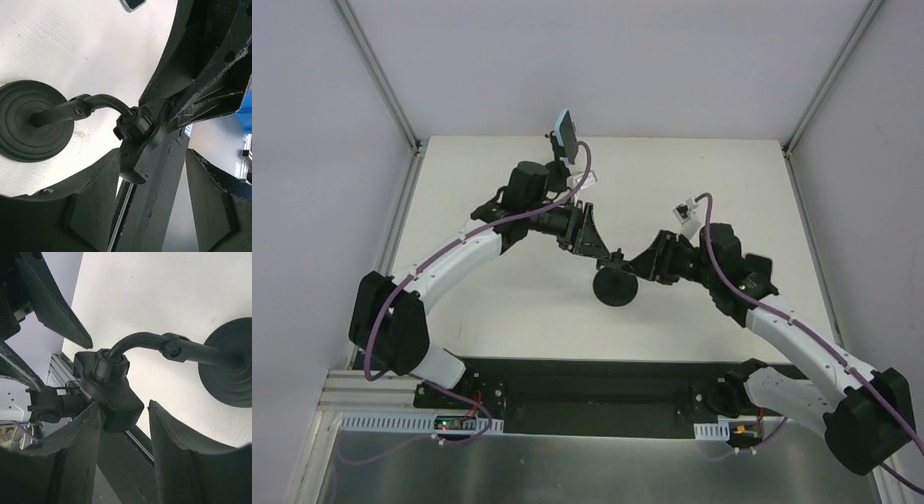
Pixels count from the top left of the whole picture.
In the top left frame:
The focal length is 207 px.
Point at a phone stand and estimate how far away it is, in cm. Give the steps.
Location: (25, 121)
Endpoints: (29, 80), (29, 161)
Apparent span = 161 - 80 = 81 px
Actual span: about 10.9 cm
Depth = focal length * actual span / apparent span = 207 * 10.9 / 81 = 27.9 cm
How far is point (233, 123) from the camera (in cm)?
81.4
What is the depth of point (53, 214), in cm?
5.2
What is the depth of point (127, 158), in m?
0.16
